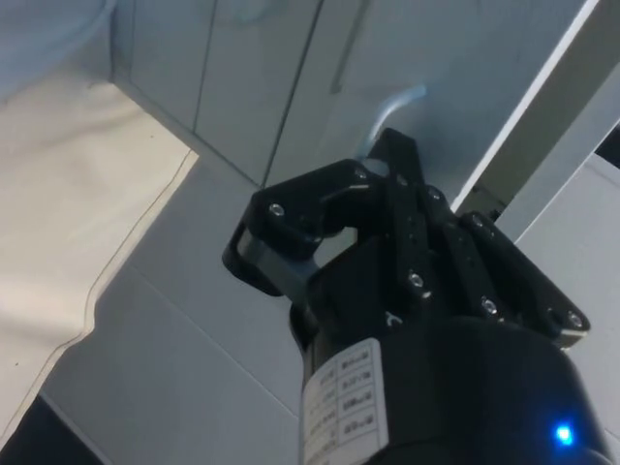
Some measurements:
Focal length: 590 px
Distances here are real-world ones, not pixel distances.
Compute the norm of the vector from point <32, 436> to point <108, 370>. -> About 25.9cm.
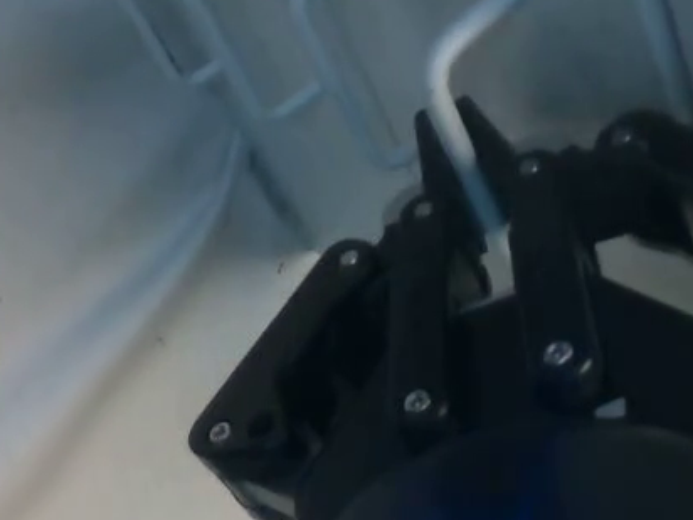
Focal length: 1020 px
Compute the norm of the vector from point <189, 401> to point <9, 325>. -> About 11.1cm.
